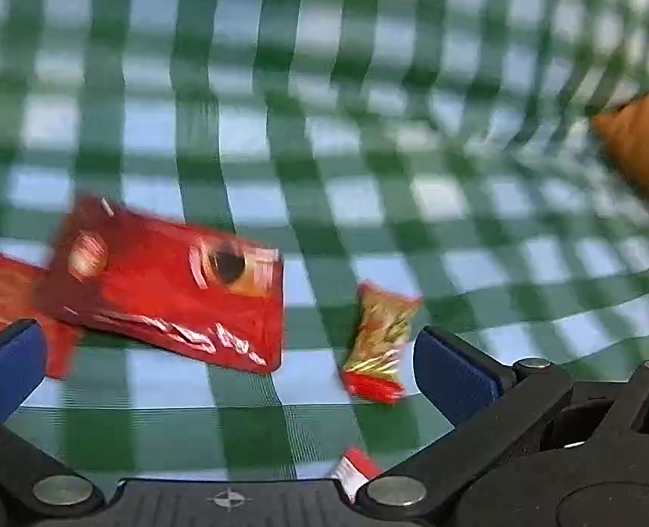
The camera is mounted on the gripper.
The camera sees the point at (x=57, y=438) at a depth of 17.1 cm.
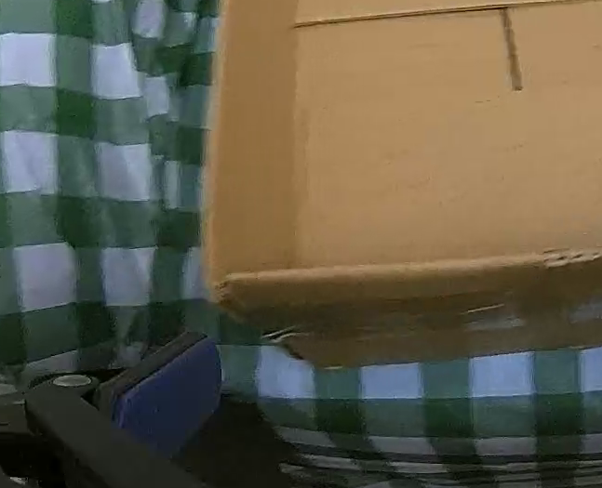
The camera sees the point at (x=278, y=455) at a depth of 43.7 cm.
